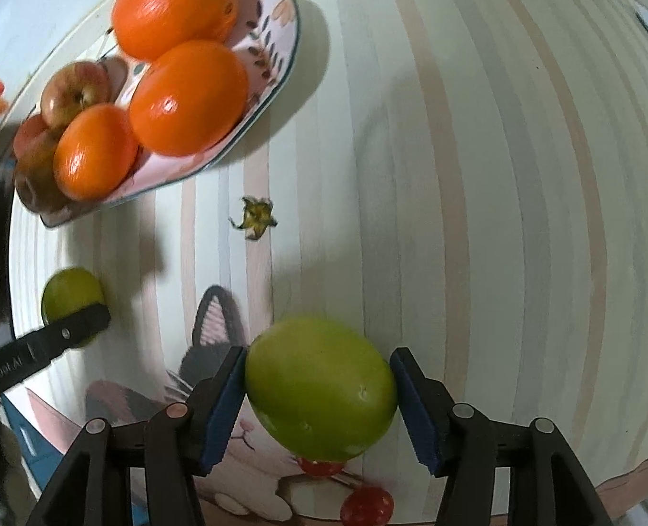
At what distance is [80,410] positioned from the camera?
192 millimetres

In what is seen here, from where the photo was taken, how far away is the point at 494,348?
0.382 ft

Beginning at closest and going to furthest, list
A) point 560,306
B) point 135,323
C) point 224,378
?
1. point 224,378
2. point 560,306
3. point 135,323

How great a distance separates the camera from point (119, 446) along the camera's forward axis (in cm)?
5.3

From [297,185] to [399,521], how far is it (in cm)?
20.1

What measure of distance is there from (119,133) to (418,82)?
0.533 ft

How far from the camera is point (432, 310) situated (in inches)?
4.88

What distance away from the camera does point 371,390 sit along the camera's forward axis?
0.281ft

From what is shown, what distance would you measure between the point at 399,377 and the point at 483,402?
62 millimetres

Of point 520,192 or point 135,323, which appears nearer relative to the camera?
point 520,192

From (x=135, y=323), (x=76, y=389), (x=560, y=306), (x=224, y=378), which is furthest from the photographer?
(x=76, y=389)

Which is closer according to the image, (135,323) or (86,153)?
(86,153)

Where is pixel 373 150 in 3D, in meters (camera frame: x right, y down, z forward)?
(0.023, -0.053, 0.131)

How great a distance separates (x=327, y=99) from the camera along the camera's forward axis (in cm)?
13.6

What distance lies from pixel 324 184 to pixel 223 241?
0.06 metres

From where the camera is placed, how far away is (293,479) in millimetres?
138

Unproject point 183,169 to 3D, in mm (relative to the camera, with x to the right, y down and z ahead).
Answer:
(-69, -47, 129)

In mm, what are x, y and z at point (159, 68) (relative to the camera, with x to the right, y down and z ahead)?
(-72, -88, 95)

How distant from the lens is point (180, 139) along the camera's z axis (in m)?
0.11

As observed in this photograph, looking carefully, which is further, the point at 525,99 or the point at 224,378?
the point at 525,99

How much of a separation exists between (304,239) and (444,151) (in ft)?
0.26

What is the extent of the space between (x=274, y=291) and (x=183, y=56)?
0.393 ft

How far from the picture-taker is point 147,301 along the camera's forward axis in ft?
0.53
